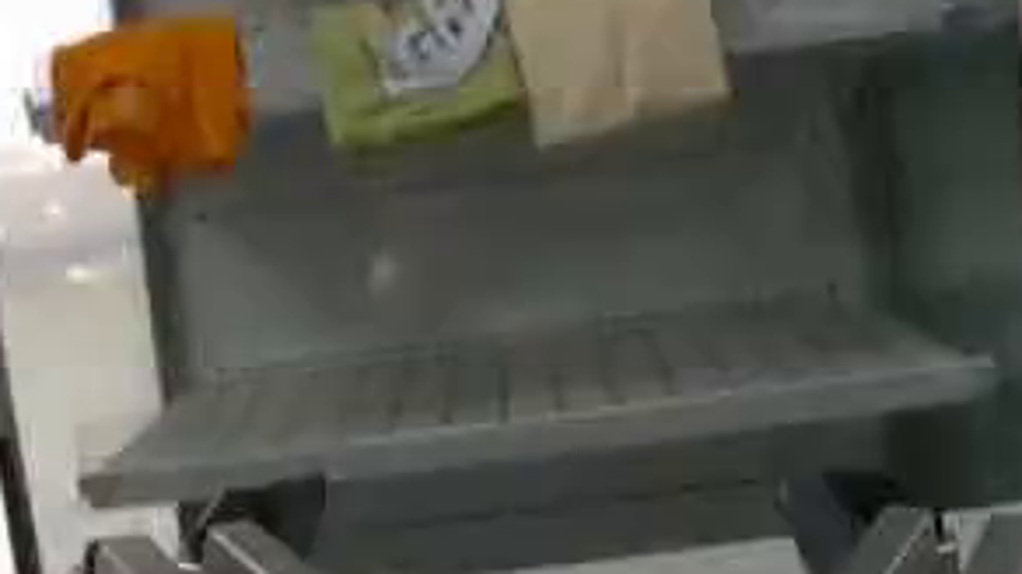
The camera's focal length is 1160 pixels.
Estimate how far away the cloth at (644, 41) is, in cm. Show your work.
Actual size ~ 18.3 cm
Opposite edges: (523, 66), (712, 28)
Size in pixels = sqrt((712 - 523)**2 + (66 - 28)**2) = 193 px
Depth = focal length * actual size / size in pixels = 1160 * 18.3 / 193 = 110.0 cm
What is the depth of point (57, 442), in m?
1.239
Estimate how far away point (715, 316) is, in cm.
143.3
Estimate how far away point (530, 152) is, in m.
1.472
